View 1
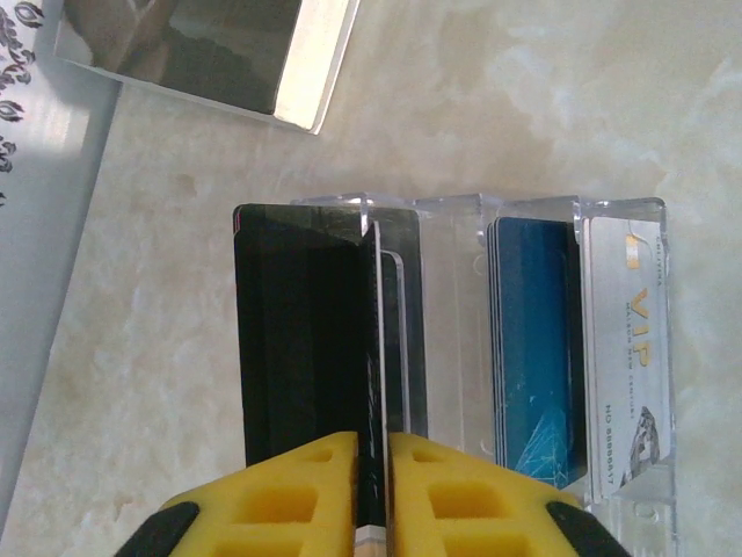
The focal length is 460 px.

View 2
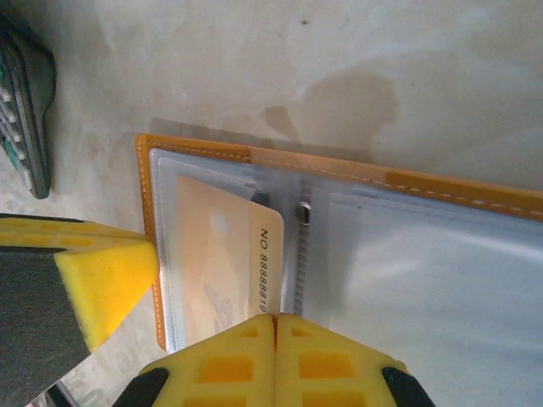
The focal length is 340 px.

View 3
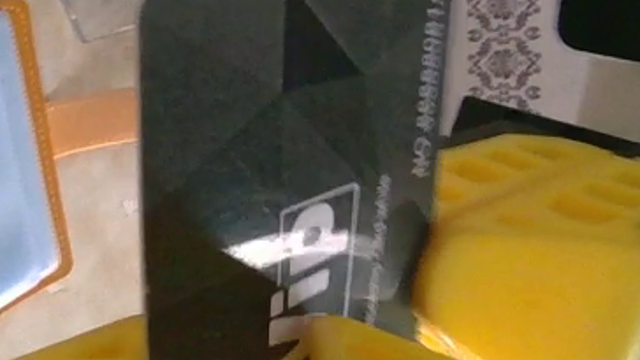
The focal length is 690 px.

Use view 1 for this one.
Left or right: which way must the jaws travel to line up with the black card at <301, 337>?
left
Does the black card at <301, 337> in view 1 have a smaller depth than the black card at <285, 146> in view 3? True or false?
false
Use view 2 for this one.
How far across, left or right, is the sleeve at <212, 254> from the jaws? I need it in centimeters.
left 2.2cm
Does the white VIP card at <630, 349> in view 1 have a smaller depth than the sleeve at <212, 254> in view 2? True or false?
false
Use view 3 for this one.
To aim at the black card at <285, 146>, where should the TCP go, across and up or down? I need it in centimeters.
right 0.6cm, up 3.1cm
